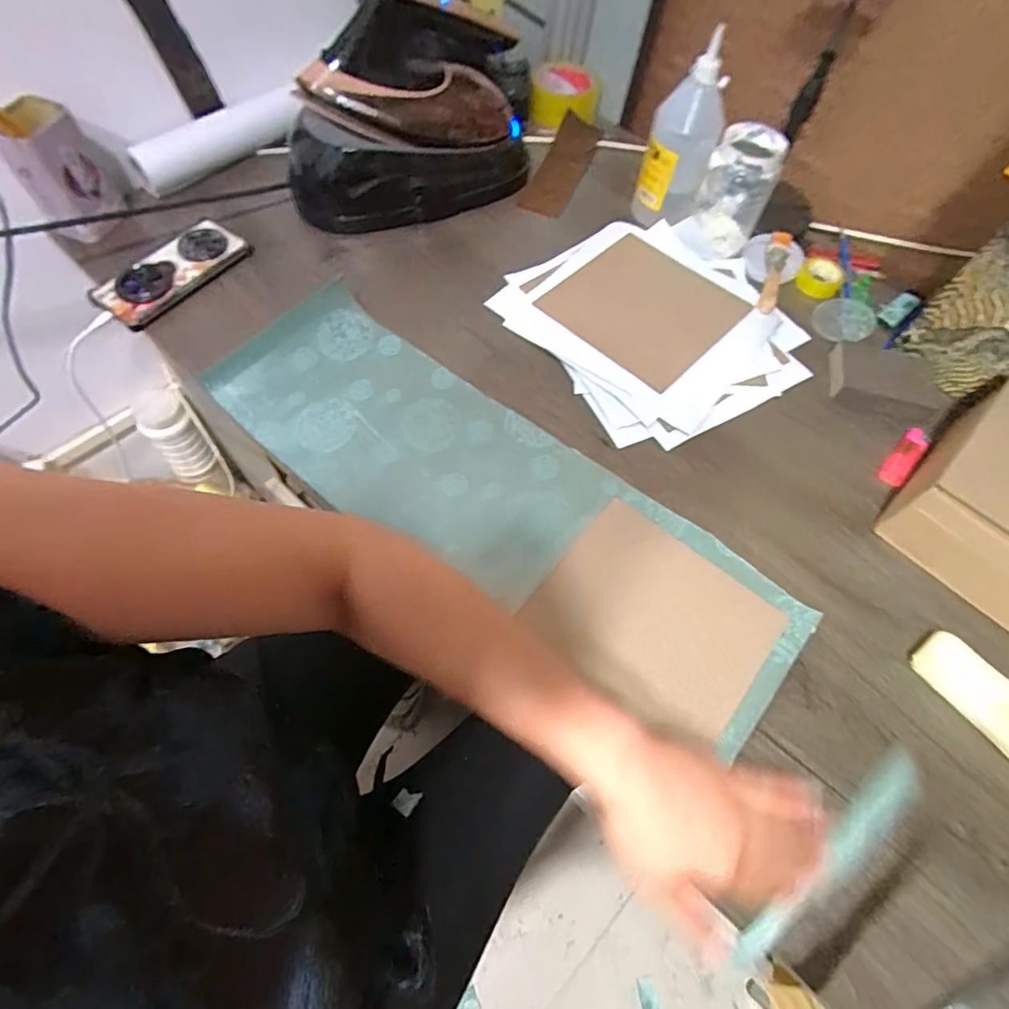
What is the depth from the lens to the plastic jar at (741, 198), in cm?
63.0
